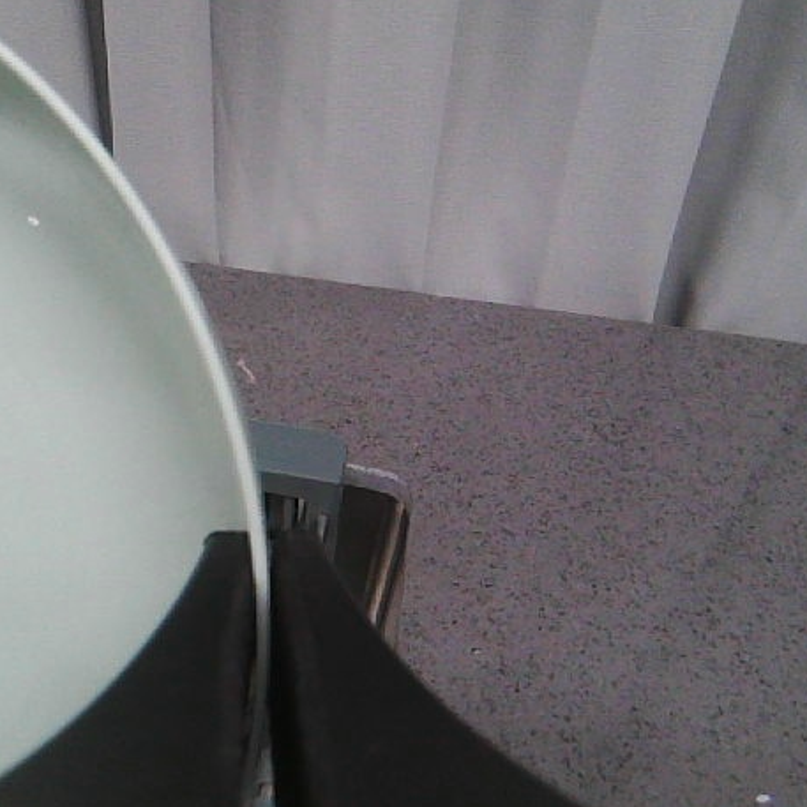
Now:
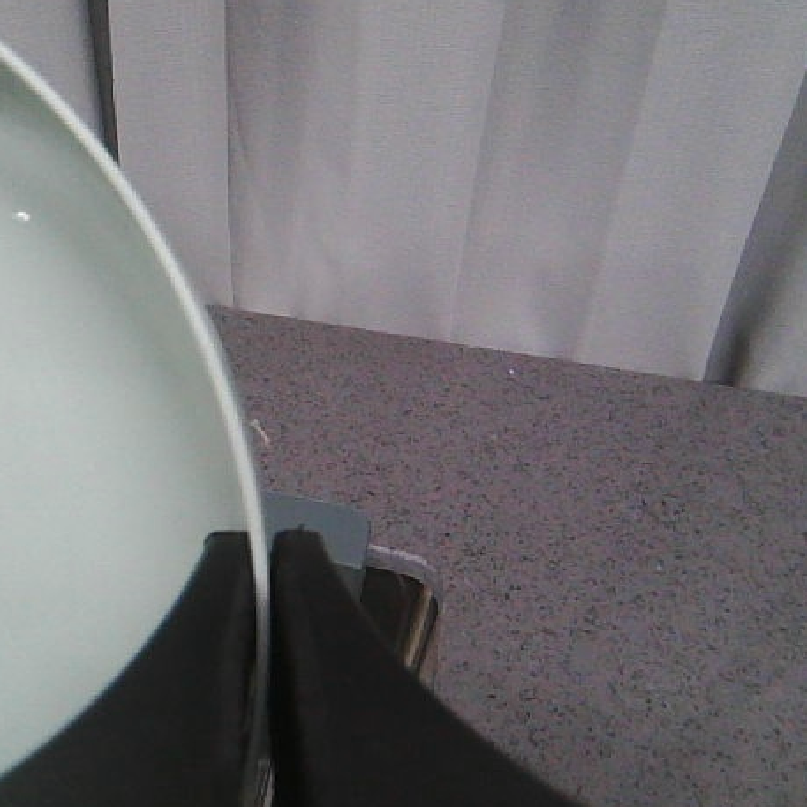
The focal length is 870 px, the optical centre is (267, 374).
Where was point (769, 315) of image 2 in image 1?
[710, 259]
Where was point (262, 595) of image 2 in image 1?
on the gripper
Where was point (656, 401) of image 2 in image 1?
[608, 340]
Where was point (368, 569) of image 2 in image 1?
[345, 487]
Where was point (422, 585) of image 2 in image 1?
[394, 500]
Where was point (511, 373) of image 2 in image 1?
[476, 318]
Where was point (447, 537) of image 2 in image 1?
[417, 457]
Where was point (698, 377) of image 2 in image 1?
[648, 316]
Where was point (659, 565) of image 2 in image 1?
[608, 478]
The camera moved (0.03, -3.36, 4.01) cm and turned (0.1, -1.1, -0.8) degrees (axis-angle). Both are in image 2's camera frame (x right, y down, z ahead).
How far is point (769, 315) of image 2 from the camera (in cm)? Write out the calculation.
In image 1: (710, 259)
Lens distortion: small
Corrected for the turn = (710, 259) rotated by (-0.1, 1.1, 0.8) degrees = (733, 266)
Shift in y = 266 − 315 = -49 px
Pixels from centre = 266 − 374 = -108 px
Depth = (focal length × move down − pixels from centre × move ahead) / shift = (870 × (-3.36) − (-108) × 4.01) / (-49) = (-2923.2 − (-433.08)) / (-49) = -2490.12 / (-49) = 50.8 cm
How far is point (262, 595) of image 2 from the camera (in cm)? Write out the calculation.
In image 1: it moves with the camera, so can't triangulate
Depth ≈ 10.3 cm
